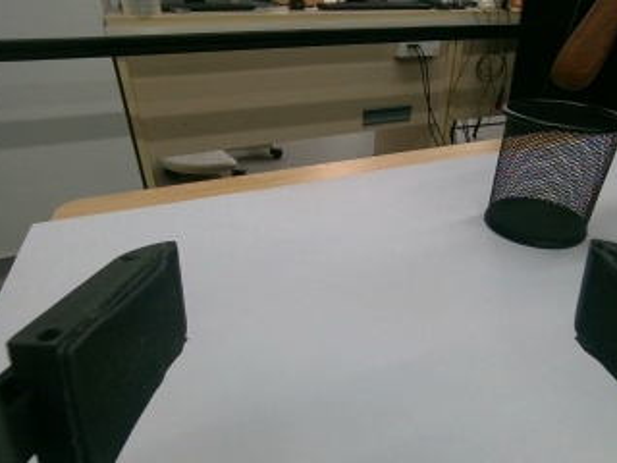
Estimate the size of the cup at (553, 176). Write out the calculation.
Actual size ≈ 12.2 cm
Edge pixels: (541, 246), (567, 103)
Size in the image = √((567 - 541)² + (246 - 103)²) = 145 px
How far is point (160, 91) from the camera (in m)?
1.275
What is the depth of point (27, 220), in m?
1.228
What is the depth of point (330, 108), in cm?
151.7
